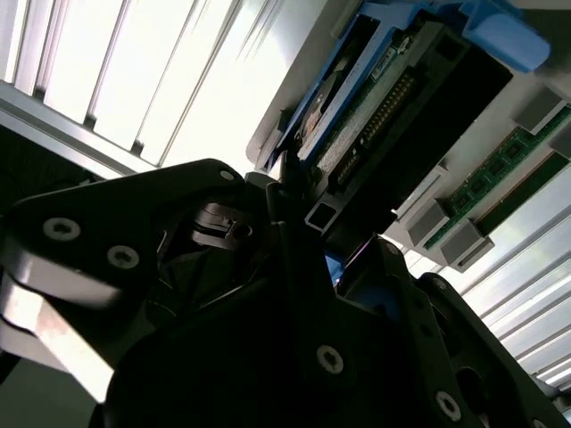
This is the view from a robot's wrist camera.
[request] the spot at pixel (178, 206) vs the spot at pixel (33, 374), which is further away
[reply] The spot at pixel (33, 374).
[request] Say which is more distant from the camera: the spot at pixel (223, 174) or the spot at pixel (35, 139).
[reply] The spot at pixel (35, 139).
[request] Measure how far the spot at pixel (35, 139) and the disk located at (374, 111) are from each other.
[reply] About 28.6 cm.
